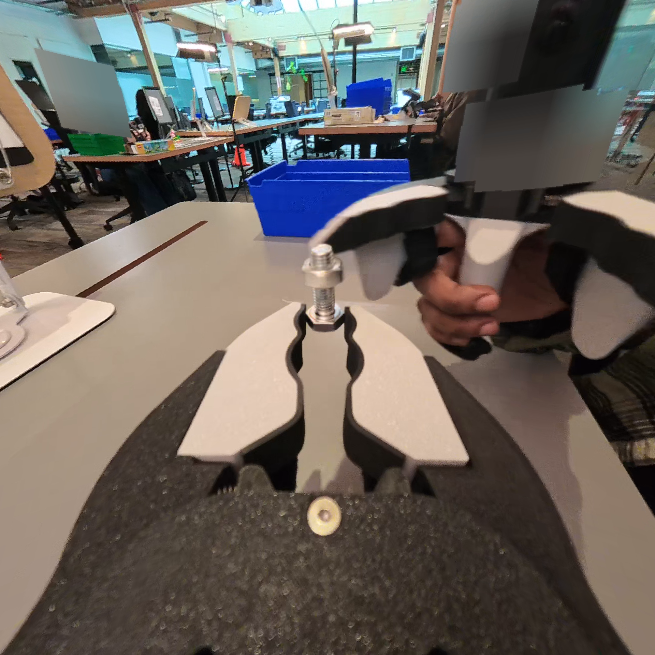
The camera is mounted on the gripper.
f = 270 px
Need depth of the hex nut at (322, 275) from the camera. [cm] 11.2
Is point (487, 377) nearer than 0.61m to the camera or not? Yes
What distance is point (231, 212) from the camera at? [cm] 68.6
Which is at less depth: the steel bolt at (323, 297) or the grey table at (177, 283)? steel bolt
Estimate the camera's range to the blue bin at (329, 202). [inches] 18.6
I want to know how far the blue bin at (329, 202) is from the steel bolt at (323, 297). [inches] 16.0
